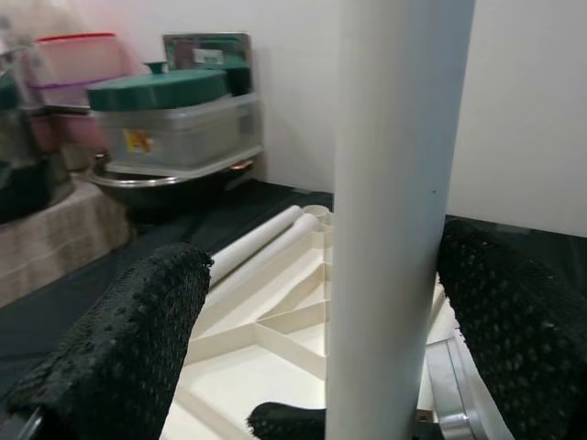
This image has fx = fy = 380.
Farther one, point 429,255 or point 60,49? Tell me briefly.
Point 60,49 is the farther one.
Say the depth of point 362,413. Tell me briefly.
It's about 106 mm away.
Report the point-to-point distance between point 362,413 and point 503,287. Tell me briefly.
The distance is about 60 mm.
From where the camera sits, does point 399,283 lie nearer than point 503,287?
No.
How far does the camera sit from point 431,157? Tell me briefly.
It's about 84 mm away.
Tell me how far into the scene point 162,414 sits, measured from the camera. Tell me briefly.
Approximately 71 mm.
